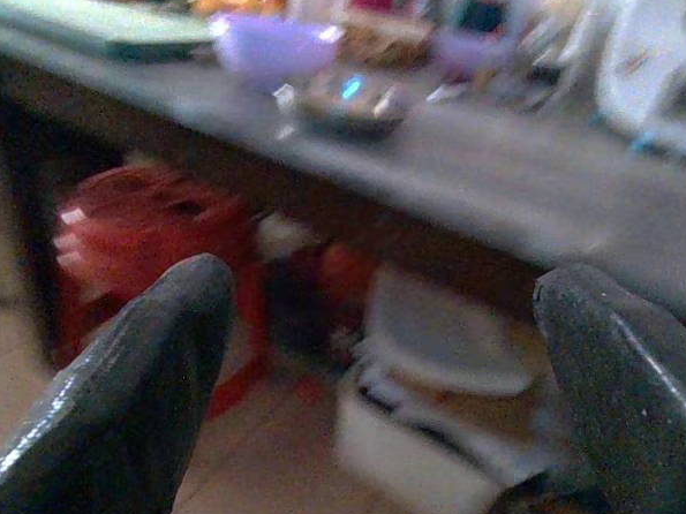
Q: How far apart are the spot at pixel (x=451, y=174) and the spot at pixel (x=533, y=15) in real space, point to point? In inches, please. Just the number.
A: 23.3
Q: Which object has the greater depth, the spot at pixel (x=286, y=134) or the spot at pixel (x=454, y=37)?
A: spot at pixel (x=454, y=37)
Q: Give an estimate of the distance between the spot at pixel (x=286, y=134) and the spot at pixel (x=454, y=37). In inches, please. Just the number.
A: 20.2
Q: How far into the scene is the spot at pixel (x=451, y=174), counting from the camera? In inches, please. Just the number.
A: 15.4
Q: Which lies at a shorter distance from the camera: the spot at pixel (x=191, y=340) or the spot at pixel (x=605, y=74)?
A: spot at pixel (x=191, y=340)
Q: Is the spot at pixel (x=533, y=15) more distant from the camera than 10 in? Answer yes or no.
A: Yes.
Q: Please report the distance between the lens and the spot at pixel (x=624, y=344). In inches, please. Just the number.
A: 2.7
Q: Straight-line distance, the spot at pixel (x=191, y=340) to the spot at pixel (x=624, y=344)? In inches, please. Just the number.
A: 2.6
